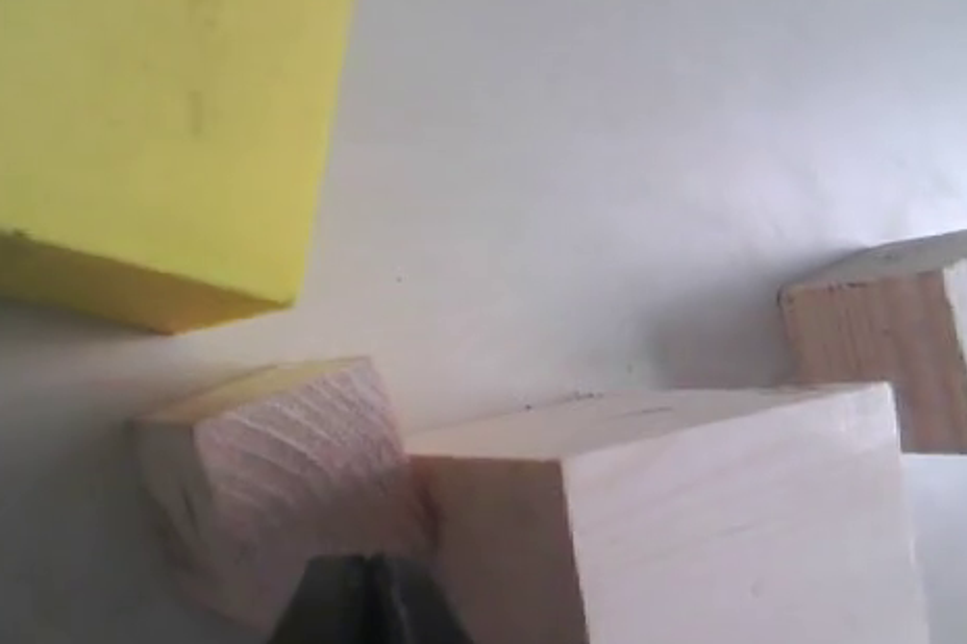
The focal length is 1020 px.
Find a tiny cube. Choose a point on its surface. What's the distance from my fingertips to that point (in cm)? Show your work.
Where the fingertips would meet: pixel (381, 633), depth ~ 12.0 cm
Tiny cube: pixel (278, 480), depth ~ 17.6 cm
Ahead = object depth - fingertip depth = 17.6 - 12.0 = 5.6 cm
Right of the fingertips ~ -1.7 cm
Down from the fingertips ~ -1.1 cm
Total distance = sqrt(ahead**2 + right**2 + down**2) = sqrt(5.6**2 + (-1.7)**2 + (-1.1)**2) = 6.0 cm
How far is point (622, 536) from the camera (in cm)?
16.4
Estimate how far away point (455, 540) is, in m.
0.191
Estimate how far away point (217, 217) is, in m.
0.153
